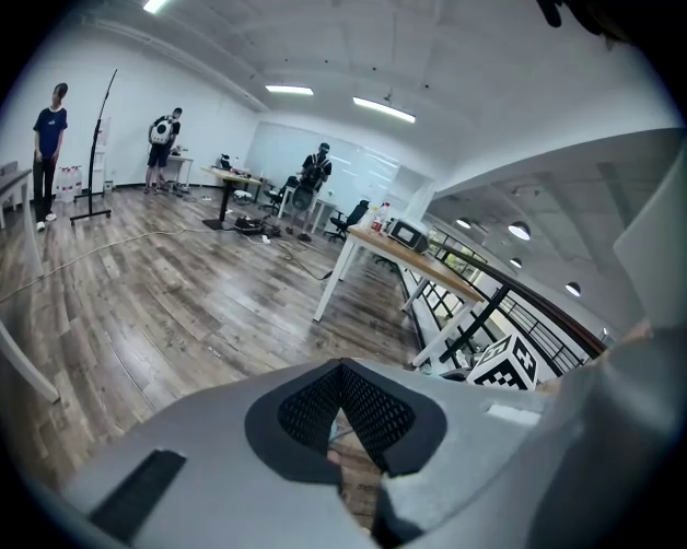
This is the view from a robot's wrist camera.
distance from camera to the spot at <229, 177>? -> Looks like 1476 mm.
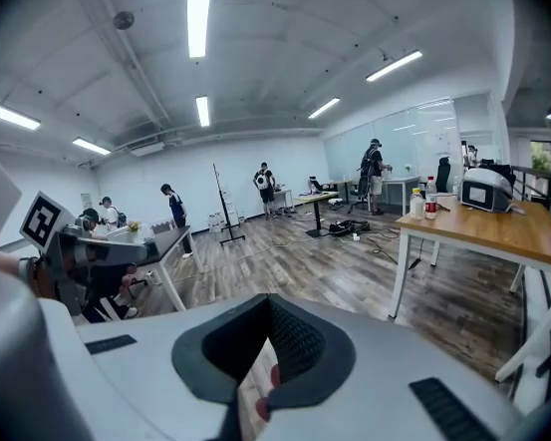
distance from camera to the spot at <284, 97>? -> Looks like 3918 mm.
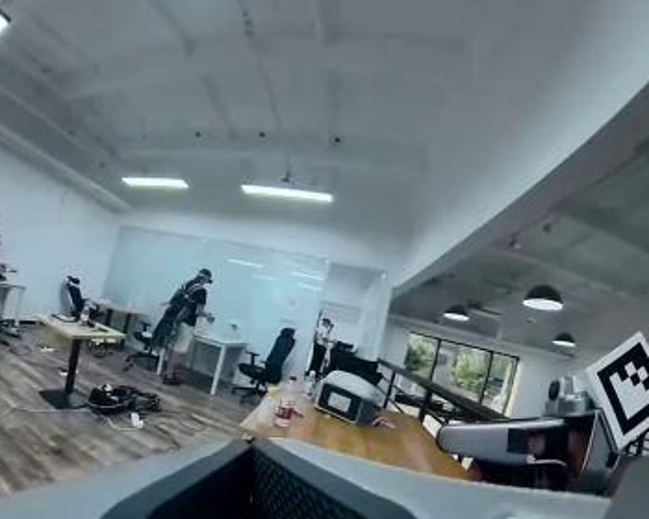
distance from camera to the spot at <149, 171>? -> Looks like 4745 mm.
